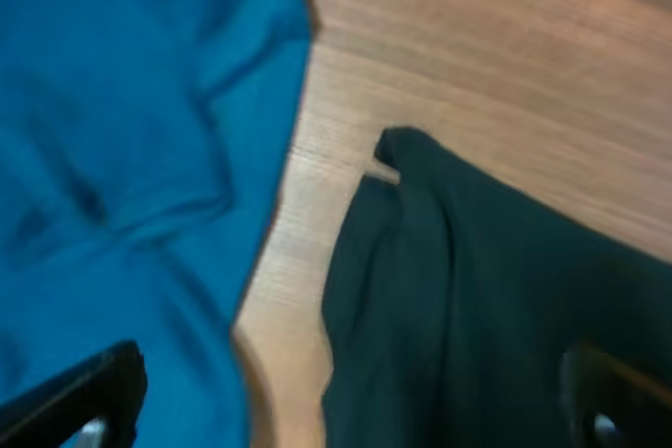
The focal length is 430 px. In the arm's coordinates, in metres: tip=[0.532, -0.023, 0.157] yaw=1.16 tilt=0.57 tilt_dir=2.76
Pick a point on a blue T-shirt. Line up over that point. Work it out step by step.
Blue T-shirt: pixel (79, 171)
Where the gripper would land: (359, 297)
Error right in the image ≈ -0.167 m
Error up in the image ≈ 0.073 m
Image right, in the arm's axes = (cos(yaw), sin(yaw)) = (cos(1.16), sin(1.16)) = (0.399, 0.917)
Image up, in the arm's axes = (-sin(yaw), cos(yaw)) = (-0.917, 0.399)
Move = error right * image right + error up * image up = -0.167 * (0.399, 0.917) + 0.073 * (-0.917, 0.399) = (-0.134, -0.124) m
Target = tip + move = (0.532, -0.023) + (-0.134, -0.124) = (0.398, -0.147) m
Length of the move = sqrt((-0.134)^2 + (-0.124)^2) = 0.183 m
Lined up before the move (within 0.02 m)? 0.183 >= 0.02, so no
